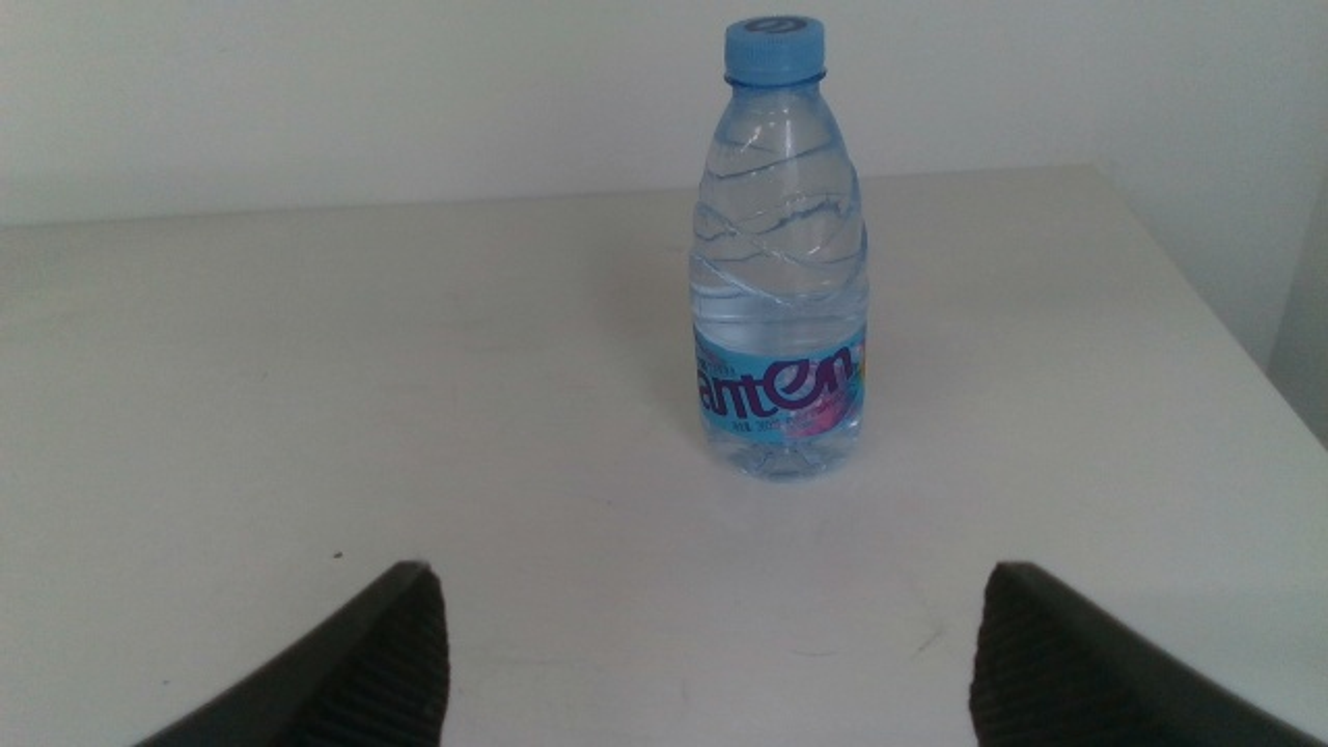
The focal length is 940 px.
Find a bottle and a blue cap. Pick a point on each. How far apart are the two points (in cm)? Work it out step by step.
Bottle: at (777, 218), depth ≈ 30.5 cm
Blue cap: at (777, 42), depth ≈ 28.1 cm
Gap across the image ≈ 4.9 cm
Depth gap = 30.5 − 28.1 = 2.4 cm
Distance = √(gap across the image² + depth gap²) = √(4.9² + 2.4²) = 5.5 cm
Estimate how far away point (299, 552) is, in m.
0.36
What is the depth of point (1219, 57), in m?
0.56
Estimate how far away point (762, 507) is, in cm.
35.9
